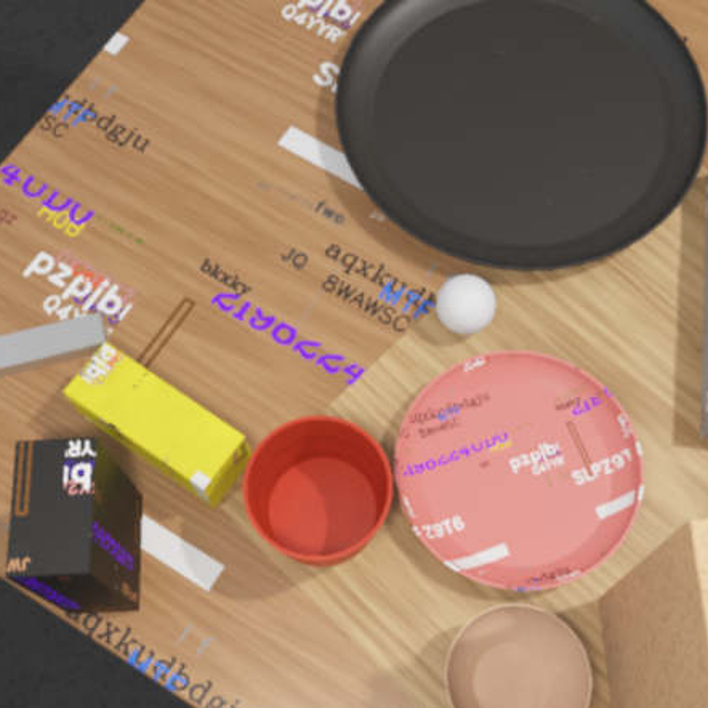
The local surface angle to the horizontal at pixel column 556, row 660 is 47°.
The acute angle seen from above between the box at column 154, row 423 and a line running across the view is 35°.
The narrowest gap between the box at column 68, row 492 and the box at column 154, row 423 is 0.8 inches.
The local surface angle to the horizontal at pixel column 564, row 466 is 0°.
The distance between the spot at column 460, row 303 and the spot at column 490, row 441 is 3.6 inches.
